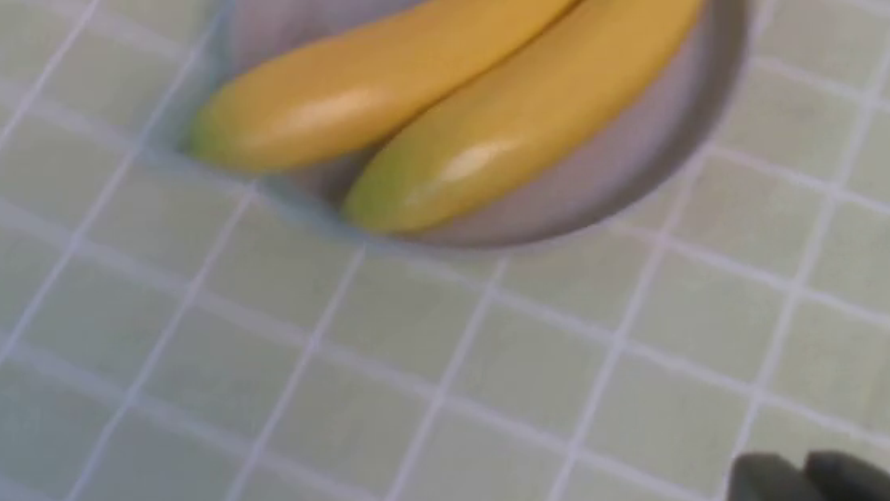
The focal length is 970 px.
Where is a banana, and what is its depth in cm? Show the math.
Position in the image: (530, 109)
Edges: (510, 58), (581, 142)
Apparent span = √((581 - 510)² + (142 - 58)²) = 110 px
True span ≈ 3.8 cm
Depth = focal length × true span / apparent span = 970 × 3.8 / 110 = 33.5 cm
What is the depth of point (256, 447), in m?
0.337
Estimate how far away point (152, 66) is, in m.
0.389
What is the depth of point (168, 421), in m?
0.341
